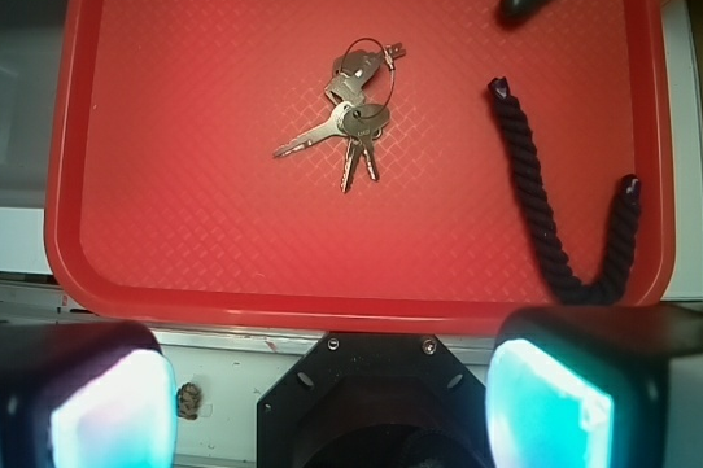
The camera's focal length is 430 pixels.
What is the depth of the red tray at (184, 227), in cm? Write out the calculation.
Actual size ≈ 41.9 cm
Edge pixels: (57, 99), (668, 120)
Size in the image = sqrt((668 - 57)^2 + (120 - 99)^2) = 611 px
Depth = focal length * actual size / size in the image = 430 * 41.9 / 611 = 29.5 cm
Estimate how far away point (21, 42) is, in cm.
30.8
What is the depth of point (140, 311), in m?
0.27
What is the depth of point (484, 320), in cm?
26.6
